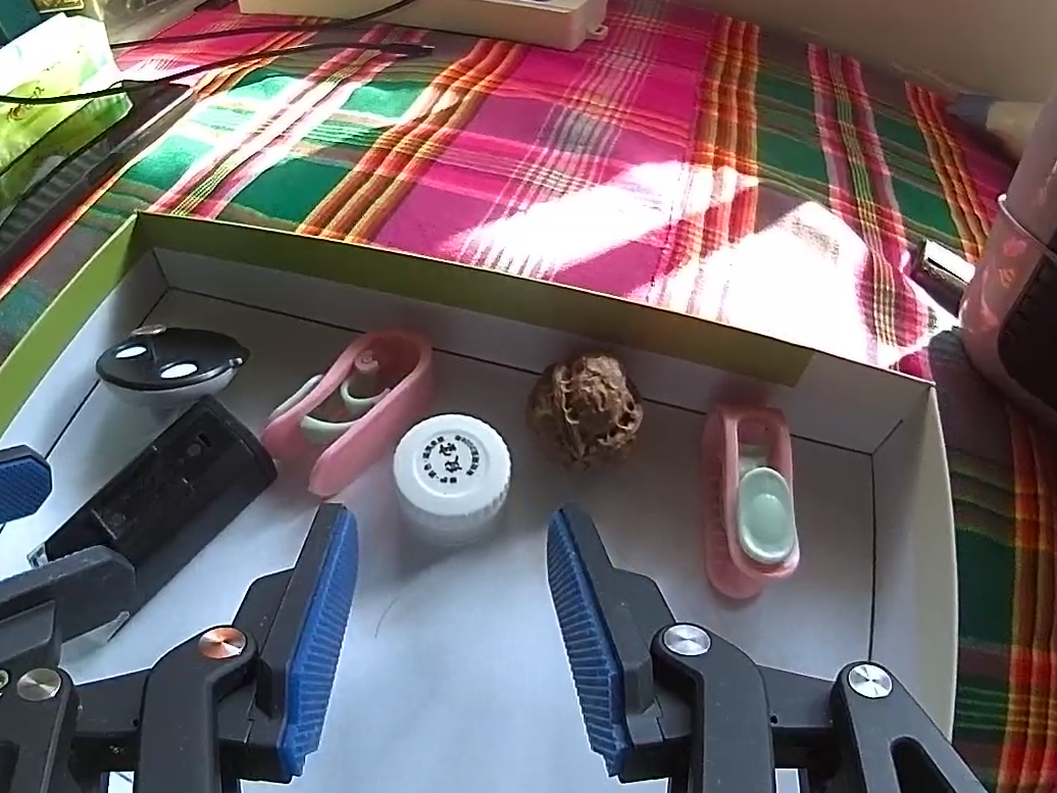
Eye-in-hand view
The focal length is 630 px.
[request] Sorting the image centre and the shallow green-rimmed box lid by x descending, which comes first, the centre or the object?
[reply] the object
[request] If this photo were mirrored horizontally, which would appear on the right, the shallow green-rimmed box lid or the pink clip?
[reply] the pink clip
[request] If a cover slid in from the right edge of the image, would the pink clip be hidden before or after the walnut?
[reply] after
